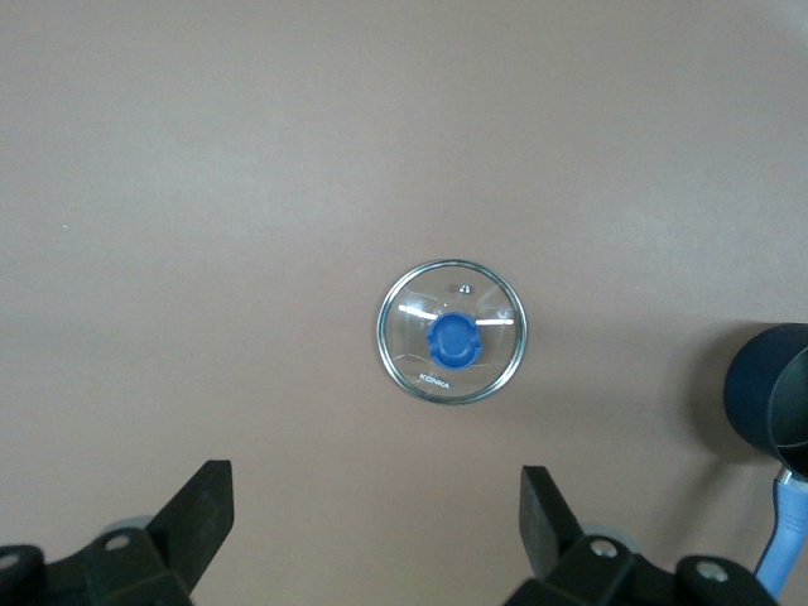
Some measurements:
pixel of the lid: (451, 331)
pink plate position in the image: no pink plate in this image
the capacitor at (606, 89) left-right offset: no capacitor visible
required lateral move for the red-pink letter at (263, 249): can't see any red-pink letter
